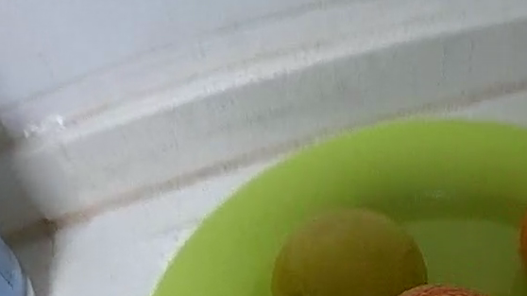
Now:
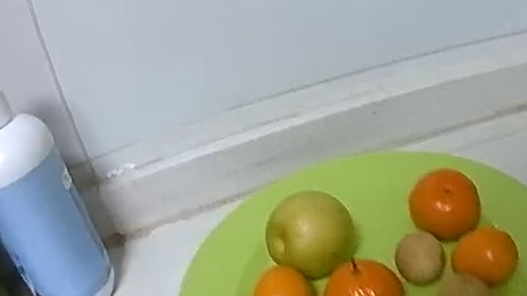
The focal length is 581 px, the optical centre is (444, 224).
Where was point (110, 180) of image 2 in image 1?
[29, 141]
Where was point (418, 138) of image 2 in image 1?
[503, 89]
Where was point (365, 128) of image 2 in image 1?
[429, 70]
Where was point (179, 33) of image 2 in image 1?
out of view
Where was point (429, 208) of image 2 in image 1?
out of view
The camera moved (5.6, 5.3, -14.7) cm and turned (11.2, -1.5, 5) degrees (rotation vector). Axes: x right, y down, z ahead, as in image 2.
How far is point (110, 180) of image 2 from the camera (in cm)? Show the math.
In image 1: (29, 141)
Lens distortion: too large to triangulate
Depth ≈ 37.0 cm
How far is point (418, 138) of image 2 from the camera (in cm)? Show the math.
In image 1: (503, 89)
Lens distortion: small
With the camera's turn undone = (503, 89) rotated by (-11.2, 1.5, -5) degrees = (510, 199)
Parallax in x = 510 − 418 = 92 px
Pixels from centre = 510 − 444 = 66 px
Depth = (focal length × move right − pixels from centre × move ahead) ÷ parallax = (581 × 5.6 − 66 × (-14.7)) ÷ 92 = (3253.6 − (-970.2)) ÷ 92 = 4223.8 ÷ 92 = 45.9 cm
